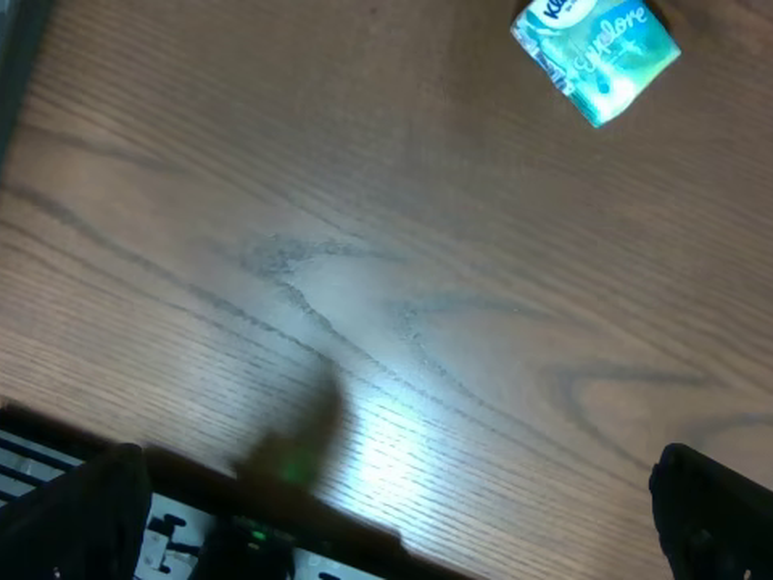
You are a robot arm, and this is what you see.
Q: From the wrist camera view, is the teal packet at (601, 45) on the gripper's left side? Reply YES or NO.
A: NO.
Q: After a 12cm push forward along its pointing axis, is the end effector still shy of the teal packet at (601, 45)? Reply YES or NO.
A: YES.
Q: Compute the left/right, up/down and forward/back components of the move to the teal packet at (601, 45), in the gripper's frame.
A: 10.8cm right / 6.8cm up / 22.6cm forward.
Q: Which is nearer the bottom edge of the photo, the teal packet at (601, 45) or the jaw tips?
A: The jaw tips.
